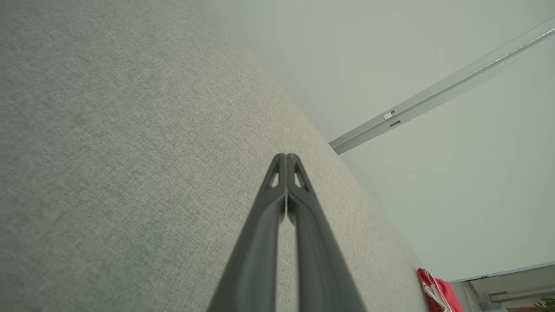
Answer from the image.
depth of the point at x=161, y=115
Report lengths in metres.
0.181 metres from the camera.
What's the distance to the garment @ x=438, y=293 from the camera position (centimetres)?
46.0 centimetres from the camera.
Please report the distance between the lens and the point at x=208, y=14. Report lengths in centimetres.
About 33.5 centimetres.
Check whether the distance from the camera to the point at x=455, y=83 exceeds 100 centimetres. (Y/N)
N
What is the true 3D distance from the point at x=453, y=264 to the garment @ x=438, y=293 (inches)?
It comes to 30.6 inches.
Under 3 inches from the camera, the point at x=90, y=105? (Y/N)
N
